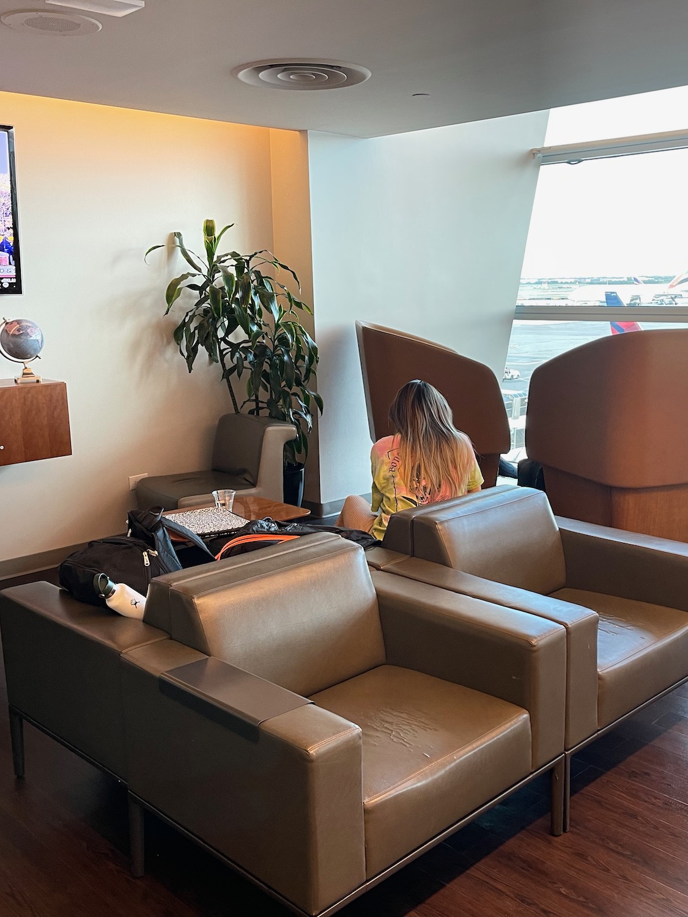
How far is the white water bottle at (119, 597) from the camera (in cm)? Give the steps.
Opposite edges: (93, 581), (144, 612)
Actual size ≈ 16.6 cm
Size in pixels = sqrt((144 - 93)^2 + (612 - 581)^2) = 60 px
Focal length ≈ 880 px
Depth = focal length * actual size / size in pixels = 880 * 16.6 / 60 = 243.5 cm
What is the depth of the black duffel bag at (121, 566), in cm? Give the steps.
Opposite edges: (59, 583), (159, 555)
Actual size ≈ 31.2 cm
Size in pixels = sqrt((159 - 59)^2 + (583 - 555)^2) = 104 px
Depth = focal length * actual size / size in pixels = 880 * 31.2 / 104 = 264.0 cm
